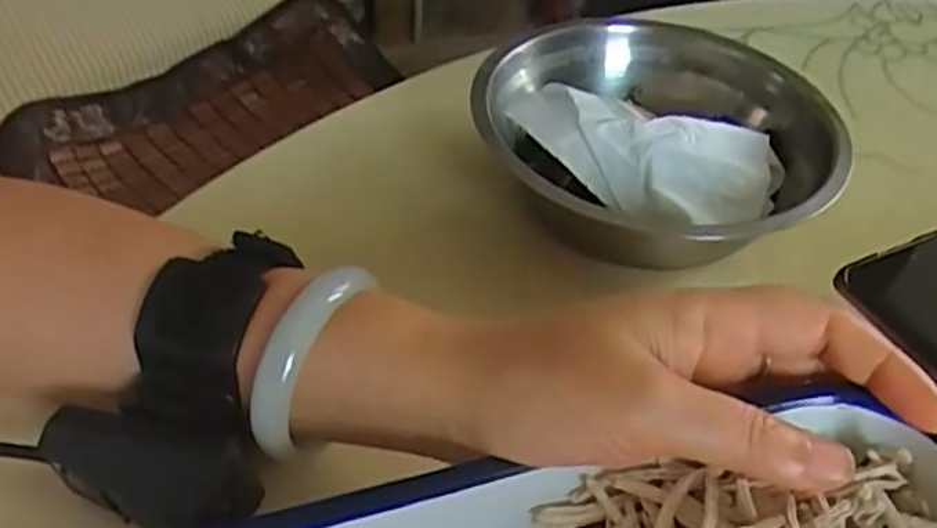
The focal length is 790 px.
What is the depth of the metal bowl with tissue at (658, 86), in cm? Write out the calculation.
Edges: (483, 141), (852, 143)
True size ≈ 18.7 cm
Size in the image = √((852 − 483)² + (143 − 141)²) = 369 px
Distance from the camera = focal length × true size ÷ size in the image = 790 × 18.7 ÷ 369 = 40.0 cm
